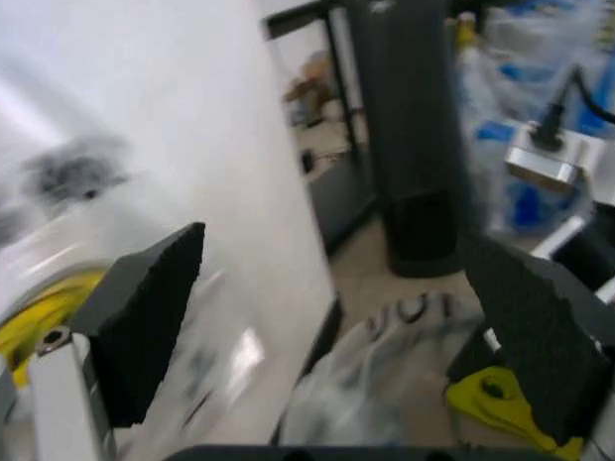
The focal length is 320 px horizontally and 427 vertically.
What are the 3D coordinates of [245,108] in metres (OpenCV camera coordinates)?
(-0.107, -0.157, 0.555)

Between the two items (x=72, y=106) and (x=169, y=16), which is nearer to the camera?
(x=72, y=106)

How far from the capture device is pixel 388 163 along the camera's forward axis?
777 millimetres

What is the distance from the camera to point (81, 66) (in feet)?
1.081

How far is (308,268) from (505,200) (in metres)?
0.503

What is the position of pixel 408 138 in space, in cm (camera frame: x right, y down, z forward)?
(22.7, -15.6, 73.2)

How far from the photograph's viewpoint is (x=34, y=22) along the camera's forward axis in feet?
0.976

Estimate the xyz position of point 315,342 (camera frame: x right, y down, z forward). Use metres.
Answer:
(0.018, 0.179, 0.686)

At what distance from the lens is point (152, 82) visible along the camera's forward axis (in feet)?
1.312

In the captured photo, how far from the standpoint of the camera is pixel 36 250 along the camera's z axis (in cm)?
26.5

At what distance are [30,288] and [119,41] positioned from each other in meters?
0.226

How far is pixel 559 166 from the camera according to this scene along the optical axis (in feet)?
0.655

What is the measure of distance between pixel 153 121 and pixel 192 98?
0.075 meters

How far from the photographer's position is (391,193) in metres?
0.803

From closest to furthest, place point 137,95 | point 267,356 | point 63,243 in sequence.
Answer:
point 63,243 < point 137,95 < point 267,356

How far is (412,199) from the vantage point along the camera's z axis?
0.776 metres

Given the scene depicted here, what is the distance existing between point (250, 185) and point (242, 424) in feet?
0.927

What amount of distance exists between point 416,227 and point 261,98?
1.446 feet

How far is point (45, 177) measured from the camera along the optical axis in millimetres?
264

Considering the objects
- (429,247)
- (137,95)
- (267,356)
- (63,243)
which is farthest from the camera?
(429,247)

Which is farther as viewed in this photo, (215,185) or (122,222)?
(215,185)

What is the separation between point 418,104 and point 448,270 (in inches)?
12.09
